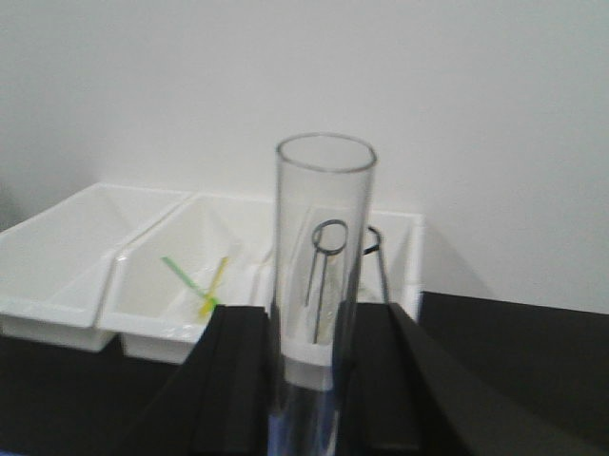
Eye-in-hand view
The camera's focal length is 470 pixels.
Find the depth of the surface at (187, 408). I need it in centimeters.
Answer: 7.6 centimeters
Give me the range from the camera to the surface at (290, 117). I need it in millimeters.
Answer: 596 millimeters
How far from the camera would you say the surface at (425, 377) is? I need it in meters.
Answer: 0.079 meters
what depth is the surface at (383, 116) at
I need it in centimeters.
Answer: 57.0 centimeters
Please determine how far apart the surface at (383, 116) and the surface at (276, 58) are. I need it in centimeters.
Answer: 14.6 centimeters
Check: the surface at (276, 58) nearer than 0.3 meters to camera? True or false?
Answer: False
